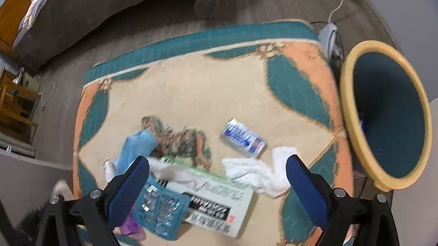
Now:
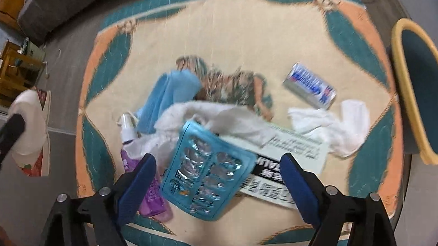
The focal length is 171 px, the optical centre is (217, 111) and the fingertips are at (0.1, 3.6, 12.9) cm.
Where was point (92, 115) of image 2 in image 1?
[83, 158]
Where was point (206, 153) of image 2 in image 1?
[156, 195]
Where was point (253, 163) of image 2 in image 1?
[188, 202]
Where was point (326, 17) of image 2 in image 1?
[267, 65]
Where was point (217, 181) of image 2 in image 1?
[167, 213]
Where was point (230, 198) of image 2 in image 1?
[179, 225]
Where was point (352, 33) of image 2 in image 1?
[294, 76]
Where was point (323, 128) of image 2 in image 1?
[252, 174]
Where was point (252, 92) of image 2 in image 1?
[195, 146]
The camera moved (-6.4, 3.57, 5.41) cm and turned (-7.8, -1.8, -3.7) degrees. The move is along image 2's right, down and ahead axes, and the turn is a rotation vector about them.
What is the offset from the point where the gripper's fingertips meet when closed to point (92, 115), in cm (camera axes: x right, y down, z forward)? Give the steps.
Same point in image 1: (83, 158)
Lens distortion: too large to triangulate
Estimated depth ≈ 22.4 cm
Right of the camera ≈ -20.5 cm
Down from the camera ≈ 0.7 cm
From the fingertips = (right, down, depth) − fingertips = (-20.5, 0.7, 22.4) − (0.1, 3.6, 12.9) = (-20.6, -2.9, 9.5) cm
Between the fingers? no
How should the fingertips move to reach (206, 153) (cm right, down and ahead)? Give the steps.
Same point in image 1: (156, 195)
Lens distortion: too large to triangulate
Estimated depth ≈ 13.6 cm
Right of the camera = (x − centre x) × depth / focal length = (206 − 217) × 13.6 / 171 = -0.9 cm
Down from the camera = (y − centre y) × depth / focal length = (153 − 111) × 13.6 / 171 = 3.3 cm
From the fingertips = (right, down, depth) − fingertips = (-0.9, 3.3, 13.6) − (0.1, 3.6, 12.9) = (-1.0, -0.3, 0.7) cm
Between the fingers? maybe
